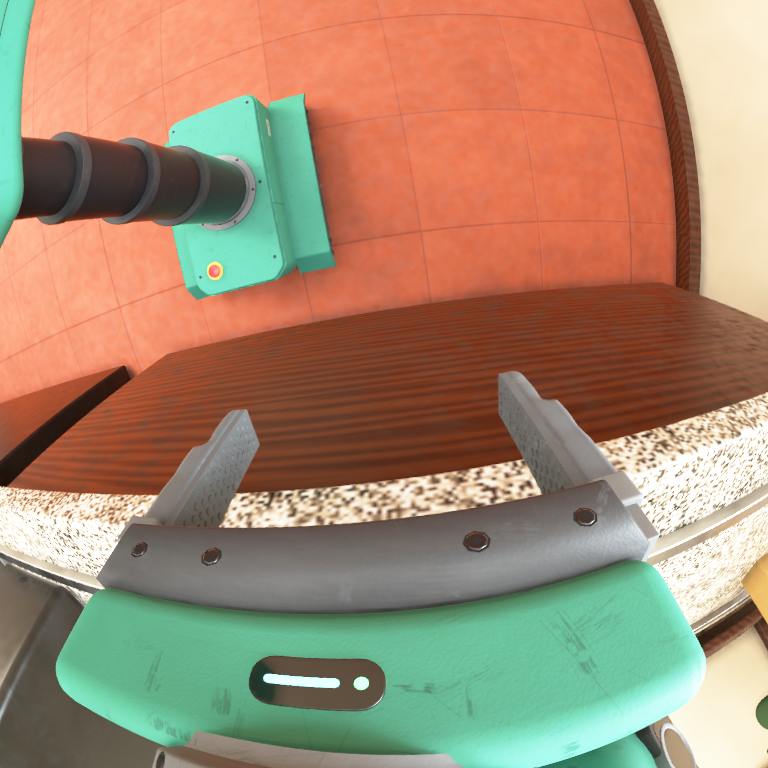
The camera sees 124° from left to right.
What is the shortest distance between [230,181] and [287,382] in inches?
17.83

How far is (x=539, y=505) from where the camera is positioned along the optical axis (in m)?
0.059

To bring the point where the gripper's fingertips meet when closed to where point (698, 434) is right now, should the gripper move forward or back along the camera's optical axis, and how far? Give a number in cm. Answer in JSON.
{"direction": "forward", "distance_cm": 7.3}

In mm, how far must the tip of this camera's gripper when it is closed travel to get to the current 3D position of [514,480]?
146

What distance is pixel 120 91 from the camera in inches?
28.09

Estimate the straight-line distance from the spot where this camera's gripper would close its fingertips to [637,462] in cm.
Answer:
22.0

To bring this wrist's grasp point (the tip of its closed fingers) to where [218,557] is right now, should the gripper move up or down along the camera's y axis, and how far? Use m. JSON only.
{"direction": "down", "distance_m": 0.022}

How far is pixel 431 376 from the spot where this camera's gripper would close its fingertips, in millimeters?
430

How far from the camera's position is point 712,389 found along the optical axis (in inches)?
14.47

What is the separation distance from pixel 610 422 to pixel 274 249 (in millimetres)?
783

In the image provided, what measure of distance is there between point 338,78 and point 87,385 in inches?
53.36

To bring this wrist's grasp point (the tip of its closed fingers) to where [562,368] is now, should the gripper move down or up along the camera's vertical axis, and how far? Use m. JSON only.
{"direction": "up", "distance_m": 0.037}

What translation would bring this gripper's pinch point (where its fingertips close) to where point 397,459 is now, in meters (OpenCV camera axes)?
(0.020, 0.072, 0.236)

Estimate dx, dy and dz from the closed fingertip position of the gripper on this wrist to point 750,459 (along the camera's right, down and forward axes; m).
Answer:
(0.380, 0.065, 0.064)

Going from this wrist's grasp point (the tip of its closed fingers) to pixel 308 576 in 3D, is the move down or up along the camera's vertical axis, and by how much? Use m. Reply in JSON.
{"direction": "down", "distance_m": 0.021}

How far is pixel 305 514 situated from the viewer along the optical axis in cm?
24.5

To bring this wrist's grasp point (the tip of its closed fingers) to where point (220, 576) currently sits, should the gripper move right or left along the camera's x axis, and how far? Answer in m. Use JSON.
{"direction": "left", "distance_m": 0.025}

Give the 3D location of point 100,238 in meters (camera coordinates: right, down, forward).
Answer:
(-1.070, -0.549, 0.955)

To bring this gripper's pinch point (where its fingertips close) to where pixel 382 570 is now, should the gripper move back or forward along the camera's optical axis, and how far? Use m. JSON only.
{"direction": "back", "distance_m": 0.099}

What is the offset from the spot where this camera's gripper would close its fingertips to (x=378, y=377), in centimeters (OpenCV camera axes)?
(-0.4, -2.3, 45.2)
